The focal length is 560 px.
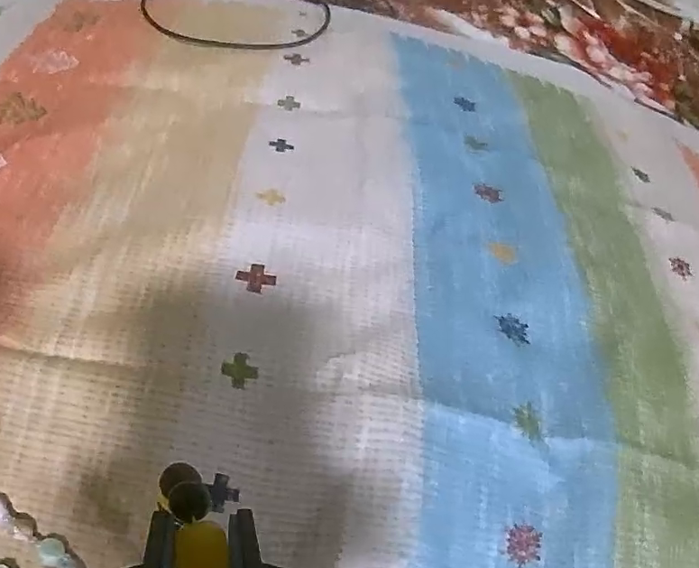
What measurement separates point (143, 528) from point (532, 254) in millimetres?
274

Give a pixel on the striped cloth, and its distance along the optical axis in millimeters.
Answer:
(510, 368), 278 millimeters

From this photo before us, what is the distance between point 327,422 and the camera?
0.768 feet

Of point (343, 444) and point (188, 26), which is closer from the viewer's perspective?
point (343, 444)

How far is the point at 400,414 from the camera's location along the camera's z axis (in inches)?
9.57

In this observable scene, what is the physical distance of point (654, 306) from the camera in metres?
0.353

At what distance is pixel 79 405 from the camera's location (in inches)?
8.47

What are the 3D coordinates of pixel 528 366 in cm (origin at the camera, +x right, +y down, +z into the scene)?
(9.6, 3.9, 28.3)

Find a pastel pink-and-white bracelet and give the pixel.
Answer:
(4, 544)

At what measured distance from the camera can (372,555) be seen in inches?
7.91

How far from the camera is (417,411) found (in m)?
0.246

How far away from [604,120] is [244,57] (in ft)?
1.174

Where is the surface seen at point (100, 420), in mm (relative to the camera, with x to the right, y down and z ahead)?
(-105, 56, 214)

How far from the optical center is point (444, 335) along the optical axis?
281mm

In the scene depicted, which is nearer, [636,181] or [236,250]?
[236,250]

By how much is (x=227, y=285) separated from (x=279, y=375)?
56 millimetres

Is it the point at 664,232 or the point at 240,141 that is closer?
the point at 240,141

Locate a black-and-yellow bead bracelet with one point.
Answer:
(198, 554)

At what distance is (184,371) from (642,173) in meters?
0.455

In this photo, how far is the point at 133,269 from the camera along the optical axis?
26.7 cm
